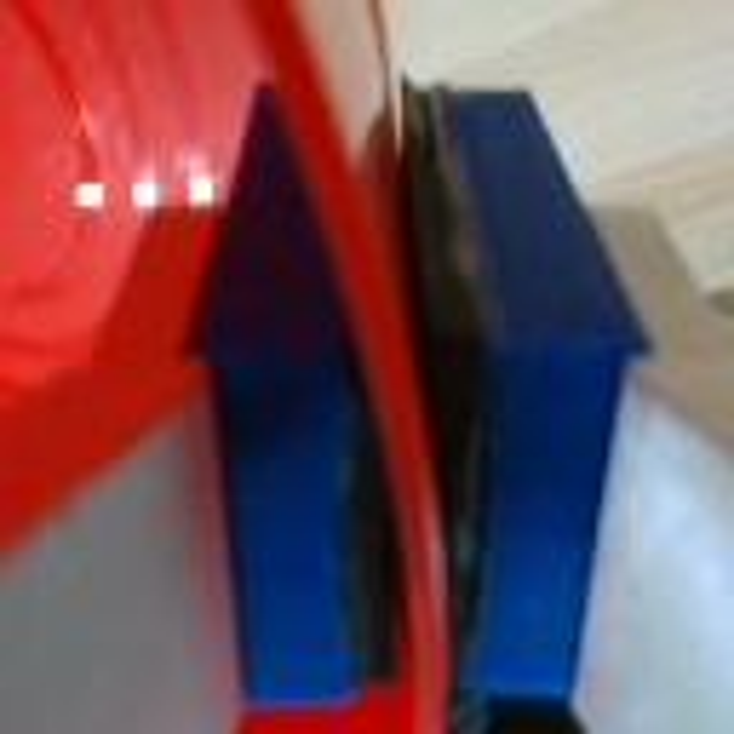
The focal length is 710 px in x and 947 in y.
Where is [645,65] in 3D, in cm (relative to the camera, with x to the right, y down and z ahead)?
(13.3, -10.7, 34.2)

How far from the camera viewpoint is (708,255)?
40.2cm

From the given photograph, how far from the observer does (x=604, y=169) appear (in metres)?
0.37

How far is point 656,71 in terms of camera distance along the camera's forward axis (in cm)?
34.4

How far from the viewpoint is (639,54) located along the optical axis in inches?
13.33

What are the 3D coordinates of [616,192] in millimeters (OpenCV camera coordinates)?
(132, -69, 378)

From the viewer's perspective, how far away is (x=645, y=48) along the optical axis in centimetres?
33.7

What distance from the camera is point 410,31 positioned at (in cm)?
32.6

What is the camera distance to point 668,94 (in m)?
0.35

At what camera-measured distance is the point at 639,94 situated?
0.35m

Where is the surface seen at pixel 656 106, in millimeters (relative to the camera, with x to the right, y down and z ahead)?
(143, -96, 353)

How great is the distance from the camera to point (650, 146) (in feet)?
1.20
